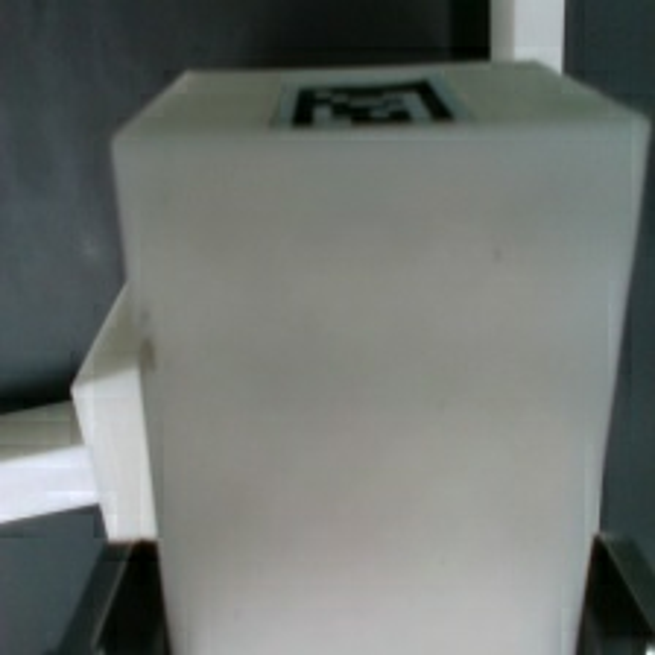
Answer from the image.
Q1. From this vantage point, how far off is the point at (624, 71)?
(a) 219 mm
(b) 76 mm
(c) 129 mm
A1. (a) 219 mm

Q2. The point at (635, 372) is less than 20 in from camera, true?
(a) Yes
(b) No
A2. (a) Yes

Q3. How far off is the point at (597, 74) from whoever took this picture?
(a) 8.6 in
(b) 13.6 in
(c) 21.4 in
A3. (a) 8.6 in

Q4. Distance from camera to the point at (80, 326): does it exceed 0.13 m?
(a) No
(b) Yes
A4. (b) Yes

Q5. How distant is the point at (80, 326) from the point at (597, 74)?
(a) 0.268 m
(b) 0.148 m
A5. (a) 0.268 m

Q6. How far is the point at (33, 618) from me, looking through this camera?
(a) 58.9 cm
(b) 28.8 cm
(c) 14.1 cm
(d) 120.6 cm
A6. (b) 28.8 cm

